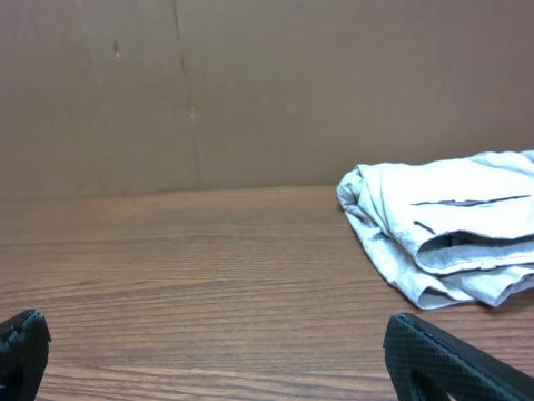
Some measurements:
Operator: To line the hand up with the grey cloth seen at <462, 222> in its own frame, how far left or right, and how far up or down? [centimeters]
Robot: 24.8 right, 10.1 down
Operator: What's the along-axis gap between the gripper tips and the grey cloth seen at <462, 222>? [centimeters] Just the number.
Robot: 25.1
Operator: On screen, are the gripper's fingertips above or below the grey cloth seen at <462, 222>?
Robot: below
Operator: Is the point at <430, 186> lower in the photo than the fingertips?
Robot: no
